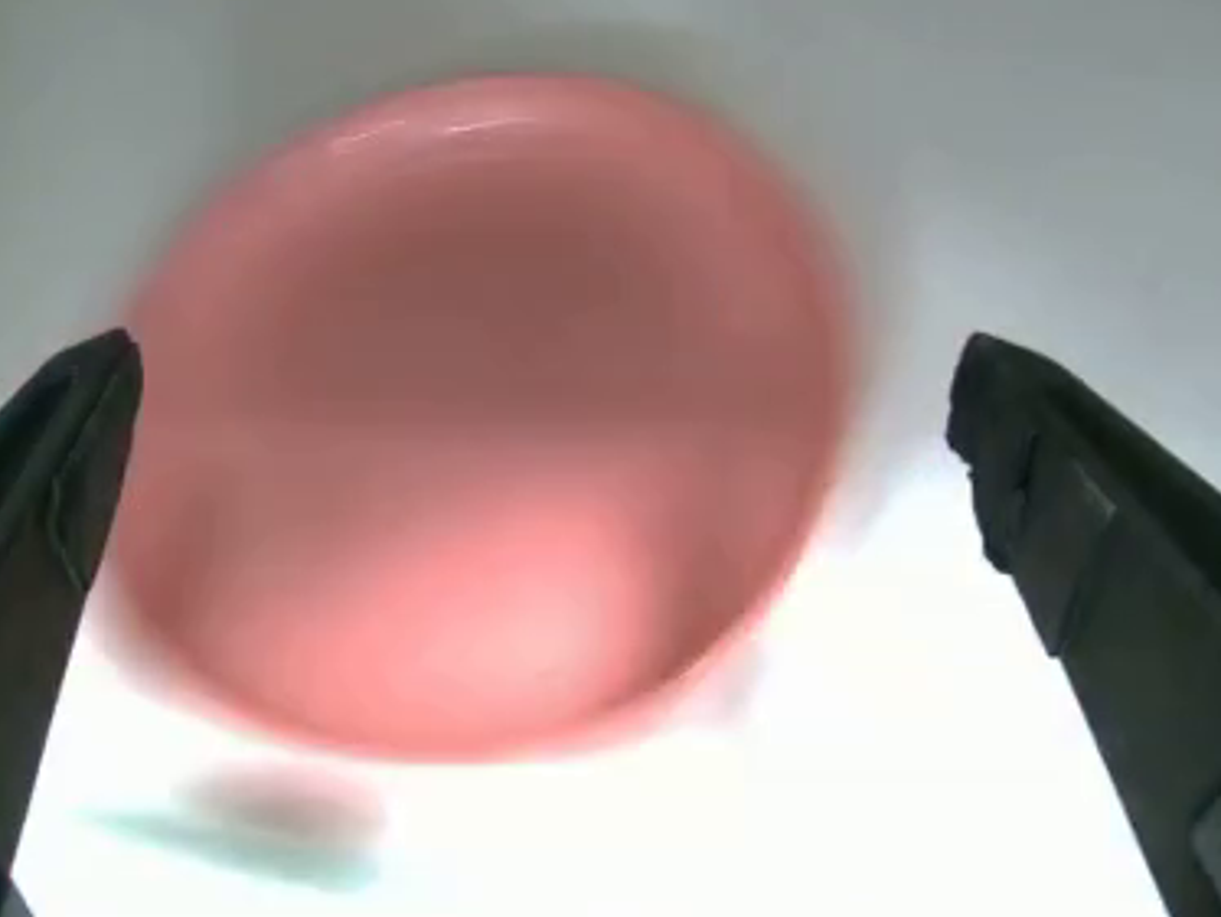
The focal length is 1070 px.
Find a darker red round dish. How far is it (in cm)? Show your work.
Location: (484, 409)
Edges: (467, 761), (506, 77)
Span in the image = √((506 − 467)² + (761 − 77)²) = 685 px
True span ≈ 14.4 cm
Depth = focal length × true span / span in the image = 1070 × 14.4 / 685 = 22.5 cm
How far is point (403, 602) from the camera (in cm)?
20.6
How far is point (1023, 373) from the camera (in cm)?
11.2
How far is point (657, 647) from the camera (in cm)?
18.8
